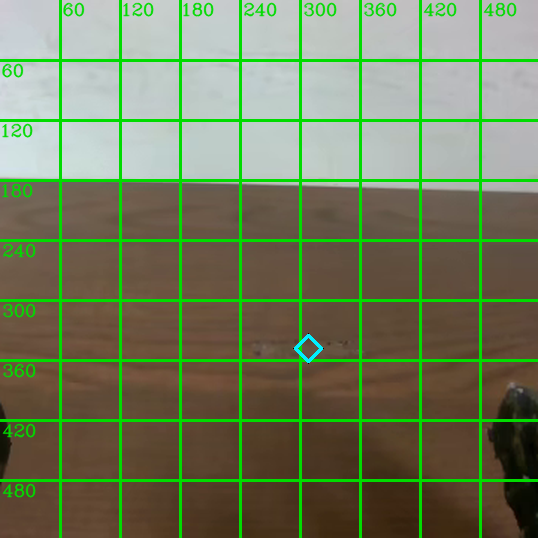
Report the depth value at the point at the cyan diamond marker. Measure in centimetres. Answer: Its depth is about 36 centimeters.
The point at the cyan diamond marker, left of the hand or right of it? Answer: It's right for the point at the cyan diamond marker.
